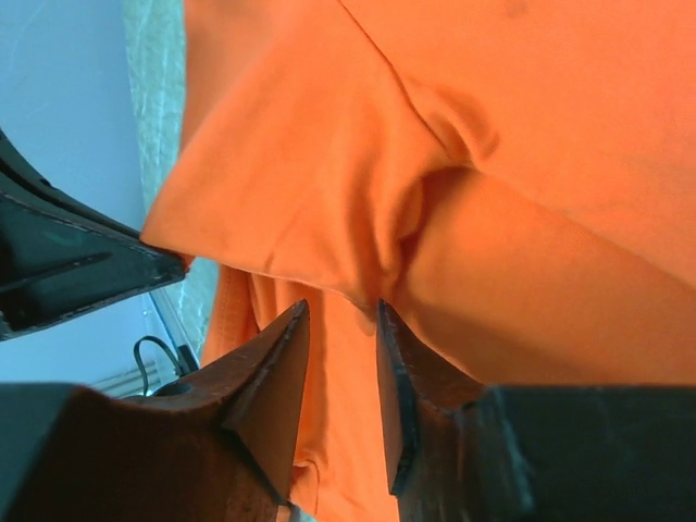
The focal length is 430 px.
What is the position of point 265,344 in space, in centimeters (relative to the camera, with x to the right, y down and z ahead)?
(-2.2, 2.1, 10.3)

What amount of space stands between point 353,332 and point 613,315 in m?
0.113

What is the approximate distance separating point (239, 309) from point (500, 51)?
203 millimetres

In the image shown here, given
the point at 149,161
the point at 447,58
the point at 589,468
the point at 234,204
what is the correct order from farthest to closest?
the point at 149,161, the point at 234,204, the point at 447,58, the point at 589,468

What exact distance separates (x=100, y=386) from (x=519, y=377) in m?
0.758

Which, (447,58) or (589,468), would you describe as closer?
(589,468)

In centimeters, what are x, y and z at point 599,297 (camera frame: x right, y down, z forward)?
(5.7, 0.9, 9.9)

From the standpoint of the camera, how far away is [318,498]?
0.261 m

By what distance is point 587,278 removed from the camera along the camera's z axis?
100 mm

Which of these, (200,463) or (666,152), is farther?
(666,152)

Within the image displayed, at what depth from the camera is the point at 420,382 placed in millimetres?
79

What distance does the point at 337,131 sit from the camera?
0.462 feet

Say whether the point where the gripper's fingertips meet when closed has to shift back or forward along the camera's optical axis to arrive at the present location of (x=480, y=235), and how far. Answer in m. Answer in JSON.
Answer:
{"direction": "back", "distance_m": 0.027}

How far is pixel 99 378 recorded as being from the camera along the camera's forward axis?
2.357 feet

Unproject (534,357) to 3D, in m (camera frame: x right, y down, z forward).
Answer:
(0.049, 0.027, 0.118)

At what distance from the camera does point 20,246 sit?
7.75 inches

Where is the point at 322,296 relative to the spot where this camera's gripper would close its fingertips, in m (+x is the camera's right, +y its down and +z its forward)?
(-0.011, 0.000, 0.056)

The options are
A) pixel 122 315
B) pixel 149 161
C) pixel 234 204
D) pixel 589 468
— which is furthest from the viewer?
pixel 122 315

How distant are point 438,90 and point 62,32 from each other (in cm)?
45.4

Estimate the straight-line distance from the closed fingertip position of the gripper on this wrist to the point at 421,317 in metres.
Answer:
0.028

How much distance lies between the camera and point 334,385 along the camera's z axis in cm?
21.9

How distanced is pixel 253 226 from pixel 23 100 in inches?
16.36

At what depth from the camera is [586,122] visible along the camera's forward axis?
91mm

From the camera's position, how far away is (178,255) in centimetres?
22.2

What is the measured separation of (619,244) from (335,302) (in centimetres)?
12.6

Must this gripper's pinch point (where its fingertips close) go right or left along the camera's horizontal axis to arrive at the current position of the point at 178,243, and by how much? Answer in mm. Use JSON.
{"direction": "left", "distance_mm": 76}

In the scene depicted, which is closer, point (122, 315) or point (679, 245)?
point (679, 245)
